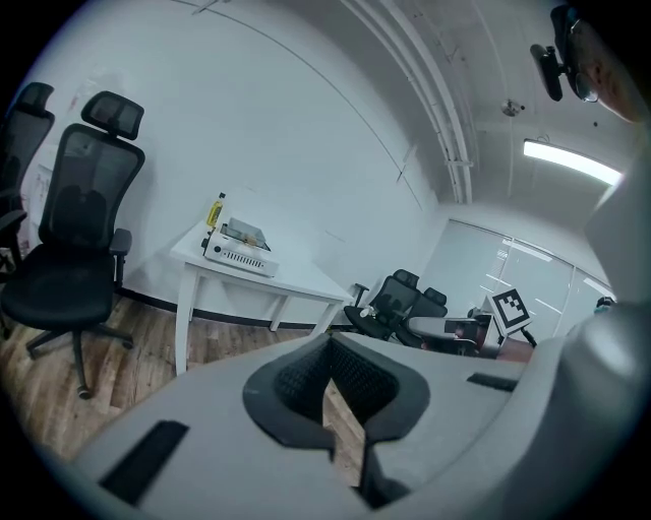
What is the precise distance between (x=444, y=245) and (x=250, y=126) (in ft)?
9.827

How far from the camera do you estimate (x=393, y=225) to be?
1.896 meters

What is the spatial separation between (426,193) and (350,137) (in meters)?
1.688

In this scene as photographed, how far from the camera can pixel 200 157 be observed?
2.320 ft

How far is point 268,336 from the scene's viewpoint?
131.9 centimetres

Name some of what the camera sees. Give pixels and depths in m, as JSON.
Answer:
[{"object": "white stove", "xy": [240, 256], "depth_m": 0.499}]

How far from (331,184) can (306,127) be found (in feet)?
1.663

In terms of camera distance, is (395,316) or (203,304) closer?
(203,304)

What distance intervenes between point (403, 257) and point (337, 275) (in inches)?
50.56

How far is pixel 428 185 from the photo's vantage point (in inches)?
82.23

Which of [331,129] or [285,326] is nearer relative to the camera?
[331,129]

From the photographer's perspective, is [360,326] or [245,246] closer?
[245,246]

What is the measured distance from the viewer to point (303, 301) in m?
1.567

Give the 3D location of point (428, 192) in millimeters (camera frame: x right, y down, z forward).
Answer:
(1672, -1124, 2145)

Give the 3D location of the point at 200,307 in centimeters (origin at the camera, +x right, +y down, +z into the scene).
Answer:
(-103.3, 38.5, 102.3)

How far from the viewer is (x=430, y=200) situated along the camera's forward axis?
88.62 inches

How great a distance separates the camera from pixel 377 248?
74.18 inches

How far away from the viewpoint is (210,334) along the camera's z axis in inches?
38.15
